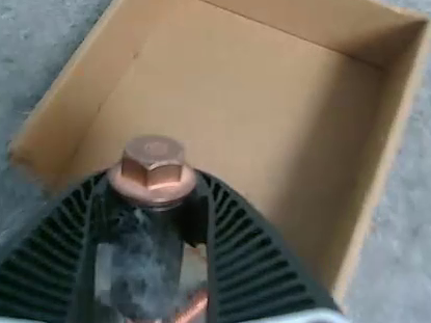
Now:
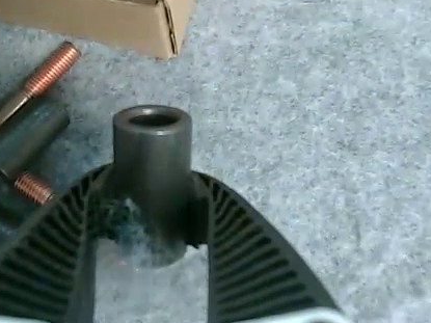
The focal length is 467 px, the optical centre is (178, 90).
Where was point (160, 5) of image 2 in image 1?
hidden
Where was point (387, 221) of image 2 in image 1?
out of view
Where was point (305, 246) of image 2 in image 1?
out of view
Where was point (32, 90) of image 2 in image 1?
out of view
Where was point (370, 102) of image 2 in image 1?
out of view
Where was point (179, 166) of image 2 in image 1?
moved
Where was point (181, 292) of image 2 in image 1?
out of view
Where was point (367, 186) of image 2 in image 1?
out of view
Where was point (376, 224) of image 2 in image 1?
out of view
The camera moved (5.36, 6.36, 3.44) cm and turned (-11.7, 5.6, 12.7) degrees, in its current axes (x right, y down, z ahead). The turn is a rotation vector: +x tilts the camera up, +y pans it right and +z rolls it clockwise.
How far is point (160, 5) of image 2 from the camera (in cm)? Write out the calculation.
In image 1: hidden, so can't triangulate
Estimated depth ≈ 15.4 cm
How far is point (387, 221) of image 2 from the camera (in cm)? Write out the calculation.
In image 1: out of view, so can't triangulate
Estimated depth ≈ 18.1 cm
